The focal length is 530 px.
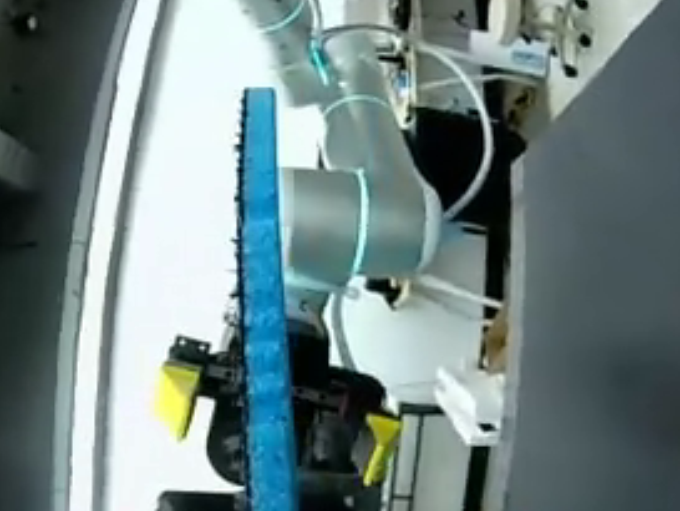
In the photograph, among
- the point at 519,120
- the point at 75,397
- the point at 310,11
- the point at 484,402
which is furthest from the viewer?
the point at 519,120

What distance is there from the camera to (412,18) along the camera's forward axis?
2.996 metres

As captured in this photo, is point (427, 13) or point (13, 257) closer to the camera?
point (13, 257)

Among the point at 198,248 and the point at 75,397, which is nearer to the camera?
the point at 75,397

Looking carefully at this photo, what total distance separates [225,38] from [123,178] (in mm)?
1273

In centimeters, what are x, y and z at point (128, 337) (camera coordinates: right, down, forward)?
(-135.4, 48.7, 316.0)

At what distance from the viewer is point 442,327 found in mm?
3158

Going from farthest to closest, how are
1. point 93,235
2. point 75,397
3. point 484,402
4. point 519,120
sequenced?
point 519,120
point 93,235
point 75,397
point 484,402

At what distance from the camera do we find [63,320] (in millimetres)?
2802

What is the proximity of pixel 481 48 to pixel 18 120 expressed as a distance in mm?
2909

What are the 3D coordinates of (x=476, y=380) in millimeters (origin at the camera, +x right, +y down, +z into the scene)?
(767, 660, 2797)

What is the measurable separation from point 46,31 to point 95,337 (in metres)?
2.332

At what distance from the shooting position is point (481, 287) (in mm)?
3147

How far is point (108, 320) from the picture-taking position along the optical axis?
10.256 feet

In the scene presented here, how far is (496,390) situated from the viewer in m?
2.598

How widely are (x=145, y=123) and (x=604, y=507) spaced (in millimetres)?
3587

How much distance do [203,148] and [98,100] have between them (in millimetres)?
775

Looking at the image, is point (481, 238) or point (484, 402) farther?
point (481, 238)

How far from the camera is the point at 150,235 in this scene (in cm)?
329.3

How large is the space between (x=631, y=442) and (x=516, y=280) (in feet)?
1.695

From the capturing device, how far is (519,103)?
3180 mm

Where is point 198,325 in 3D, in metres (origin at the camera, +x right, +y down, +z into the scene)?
(-0.878, 0.417, 3.167)

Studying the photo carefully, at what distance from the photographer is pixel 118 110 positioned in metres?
3.096
